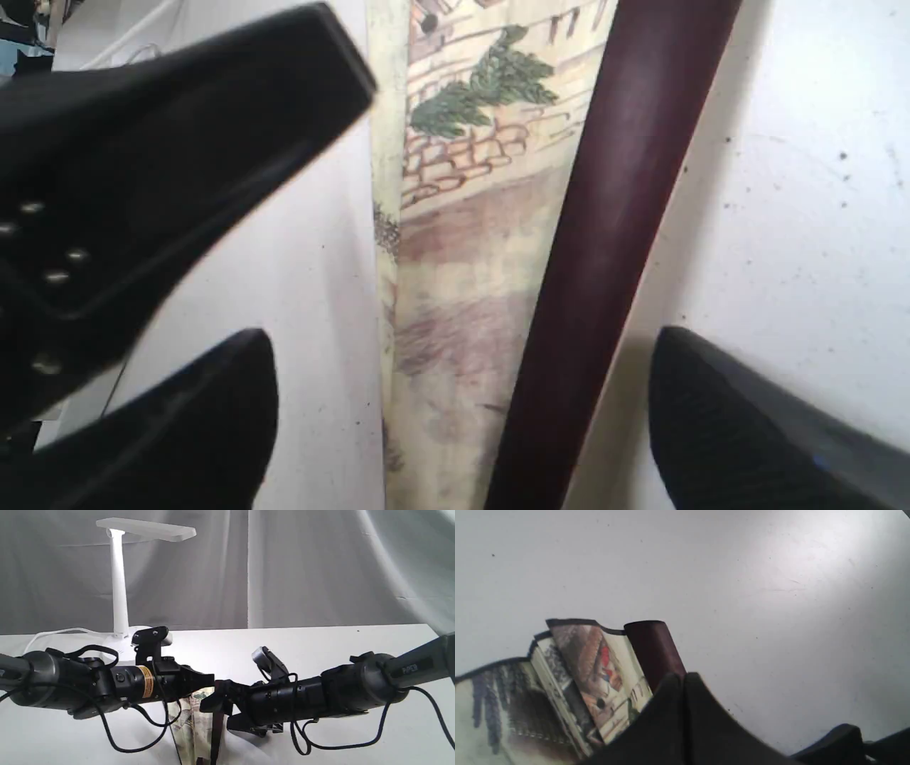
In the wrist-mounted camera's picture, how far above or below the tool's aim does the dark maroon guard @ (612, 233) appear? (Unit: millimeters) Up: 23 mm
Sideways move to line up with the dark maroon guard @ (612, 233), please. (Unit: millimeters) Right: 31 mm
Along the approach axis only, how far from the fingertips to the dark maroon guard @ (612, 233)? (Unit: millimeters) Around 17 mm
